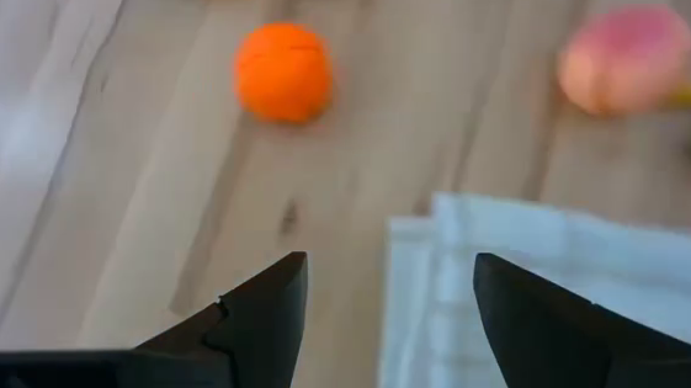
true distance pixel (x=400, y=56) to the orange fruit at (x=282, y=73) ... 0.08 meters.
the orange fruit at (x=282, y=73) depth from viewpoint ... 0.20 meters.
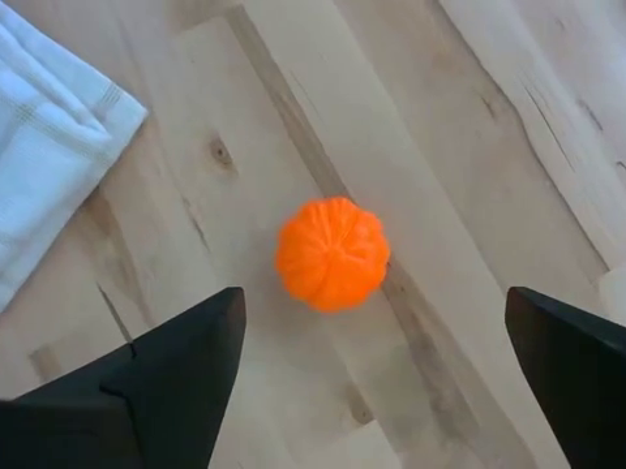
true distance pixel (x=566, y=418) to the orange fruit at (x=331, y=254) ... 0.11 meters.
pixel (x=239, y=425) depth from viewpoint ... 0.21 meters.
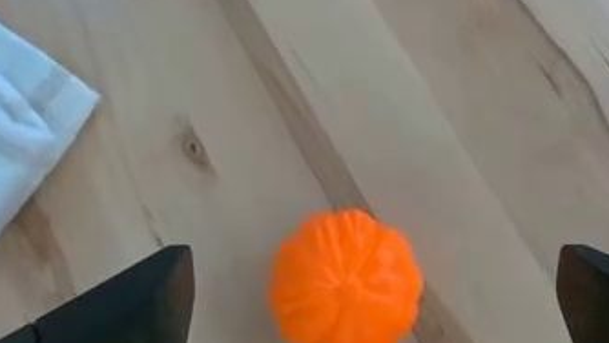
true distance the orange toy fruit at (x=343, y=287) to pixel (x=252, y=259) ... 0.05 meters.
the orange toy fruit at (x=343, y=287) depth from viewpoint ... 0.19 meters.
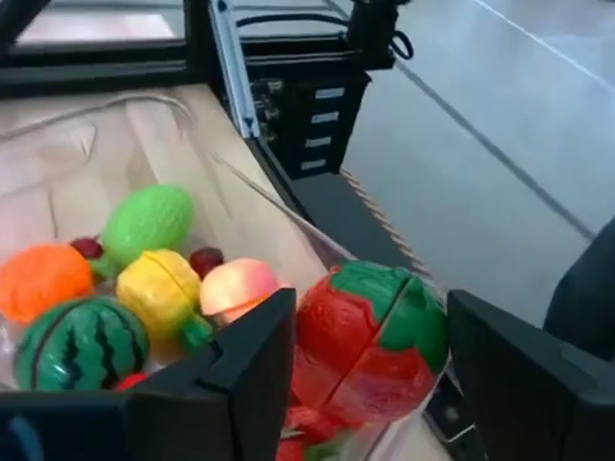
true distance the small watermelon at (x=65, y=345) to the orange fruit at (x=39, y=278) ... 0.07 meters.
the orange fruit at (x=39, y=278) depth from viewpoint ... 0.25 meters.
